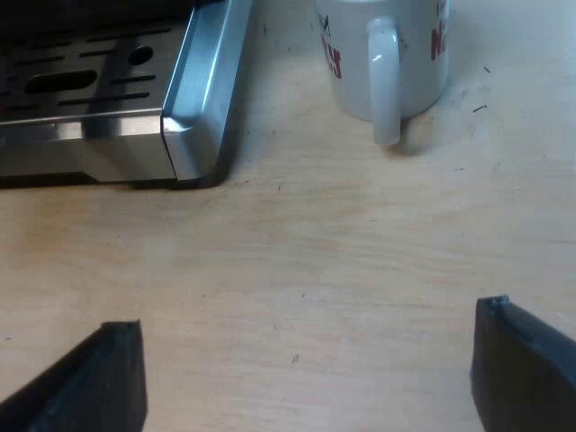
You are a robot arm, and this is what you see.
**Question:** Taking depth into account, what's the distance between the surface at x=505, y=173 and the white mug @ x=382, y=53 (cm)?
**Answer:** 10.6 cm

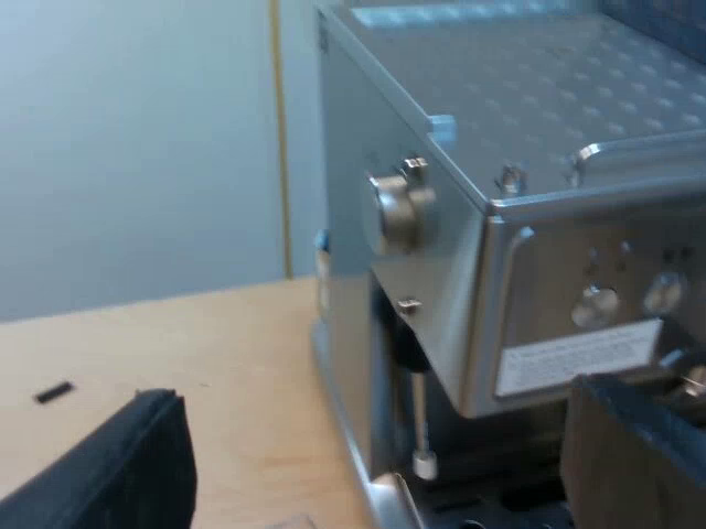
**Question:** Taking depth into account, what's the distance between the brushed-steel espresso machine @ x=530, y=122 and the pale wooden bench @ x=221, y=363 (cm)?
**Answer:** 42.8 cm

